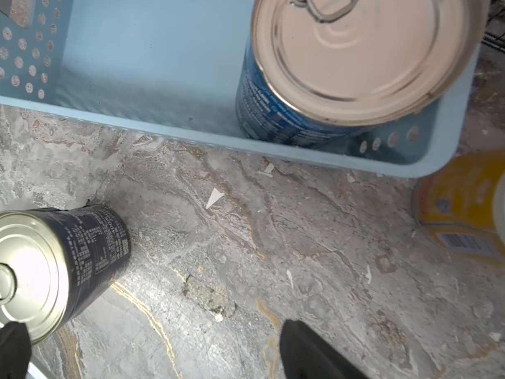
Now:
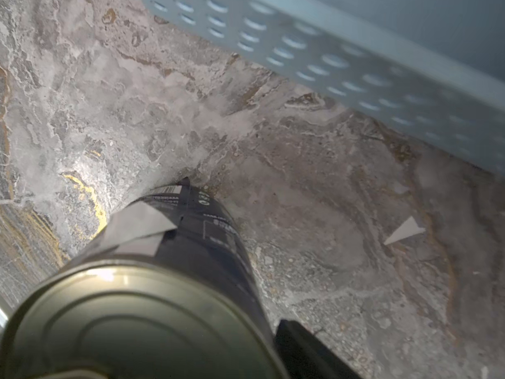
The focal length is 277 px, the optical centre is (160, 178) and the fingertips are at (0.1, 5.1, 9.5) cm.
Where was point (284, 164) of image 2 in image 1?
[141, 177]
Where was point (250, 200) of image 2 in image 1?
[128, 203]
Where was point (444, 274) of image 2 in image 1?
[243, 217]
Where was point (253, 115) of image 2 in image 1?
[118, 155]
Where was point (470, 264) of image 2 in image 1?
[254, 206]
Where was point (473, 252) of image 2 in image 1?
[253, 199]
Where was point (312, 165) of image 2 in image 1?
[155, 174]
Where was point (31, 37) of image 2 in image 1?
out of view
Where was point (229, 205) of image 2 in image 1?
[118, 210]
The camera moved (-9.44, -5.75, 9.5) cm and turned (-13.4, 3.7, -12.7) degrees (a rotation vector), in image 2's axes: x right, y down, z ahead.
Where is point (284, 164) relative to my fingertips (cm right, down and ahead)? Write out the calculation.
In image 1: (141, 177)
Lens distortion: small
With the camera's turn undone = (141, 177) rotated by (13.4, -3.7, 12.7) degrees = (130, 105)
Disparity in x = 130 − 284 = -154 px
Pixels from centre = 130 − 160 = -30 px
Depth = (focal length × move right − pixels from centre × move ahead) ÷ disparity = (277 × (-9.44) − (-30) × 9.5) ÷ (-154) = (-2614.88 − (-285)) ÷ (-154) = -2329.88 ÷ (-154) = 15.1 cm
Right of the camera = (x − centre x) × depth ÷ focal length = (284 − 160) × 15.1 ÷ 277 = 6.8 cm
Down from the camera = (y − centre y) × depth ÷ focal length = (164 − 178) × 15.1 ÷ 277 = -0.8 cm
From the fingertips = (right, down, depth) − fingertips = (6.8, -0.8, 15.1) − (0.1, 5.1, 9.5) = (6.7, -5.9, 5.6) cm
Would closing now pinch that exact spot? no
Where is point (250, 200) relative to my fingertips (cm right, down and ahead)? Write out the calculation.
In image 1: (128, 203)
Lens distortion: small
With the camera's turn undone = (128, 203) rotated by (13.4, -3.7, 12.7) degrees = (112, 128)
Disparity in x = 112 − 250 = -138 px
Pixels from centre = 112 − 160 = -48 px
Depth = (focal length × move right − pixels from centre × move ahead) ÷ disparity = (277 × (-9.44) − (-48) × 9.5) ÷ (-138) = (-2614.88 − (-456)) ÷ (-138) = -2158.88 ÷ (-138) = 15.6 cm
Right of the camera = (x − centre x) × depth ÷ focal length = (250 − 160) × 15.6 ÷ 277 = 5.1 cm
Down from the camera = (y − centre y) × depth ÷ focal length = (200 − 178) × 15.6 ÷ 277 = 1.2 cm
From the fingertips = (right, down, depth) − fingertips = (5.1, 1.2, 15.6) − (0.1, 5.1, 9.5) = (5.0, -3.9, 6.1) cm
Would closing now pinch that exact spot? no
